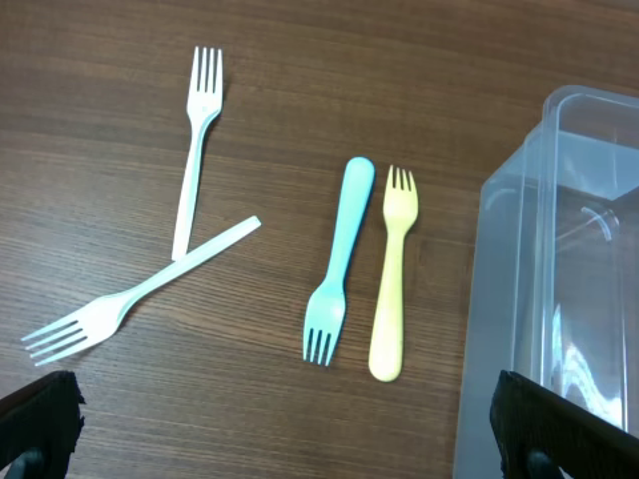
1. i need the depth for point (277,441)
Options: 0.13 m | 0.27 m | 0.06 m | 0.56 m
0.27 m
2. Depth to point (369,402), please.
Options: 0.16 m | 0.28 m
0.28 m
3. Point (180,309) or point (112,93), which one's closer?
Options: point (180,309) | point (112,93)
point (180,309)
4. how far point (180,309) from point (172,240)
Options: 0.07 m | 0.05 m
0.05 m
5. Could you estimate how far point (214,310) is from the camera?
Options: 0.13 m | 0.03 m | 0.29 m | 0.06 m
0.29 m
